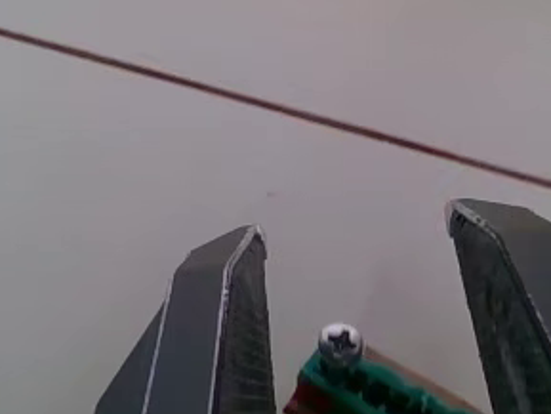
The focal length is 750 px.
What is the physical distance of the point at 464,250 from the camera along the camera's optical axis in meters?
0.10

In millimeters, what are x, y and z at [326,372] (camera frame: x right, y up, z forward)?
(7, -23, 105)

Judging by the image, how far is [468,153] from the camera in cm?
16.4

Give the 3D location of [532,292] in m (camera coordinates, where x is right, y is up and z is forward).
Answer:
(0.025, -0.008, 0.072)

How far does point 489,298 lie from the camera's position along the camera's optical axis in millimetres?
85

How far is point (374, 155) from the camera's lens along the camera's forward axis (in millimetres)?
162

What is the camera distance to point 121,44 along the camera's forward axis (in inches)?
7.43

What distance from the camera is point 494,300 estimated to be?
3.22 inches

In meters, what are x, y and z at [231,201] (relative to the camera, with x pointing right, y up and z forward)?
(-0.008, 0.001, 0.149)

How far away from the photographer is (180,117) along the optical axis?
170 millimetres

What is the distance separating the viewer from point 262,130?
6.54 inches

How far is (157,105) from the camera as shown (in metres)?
0.17
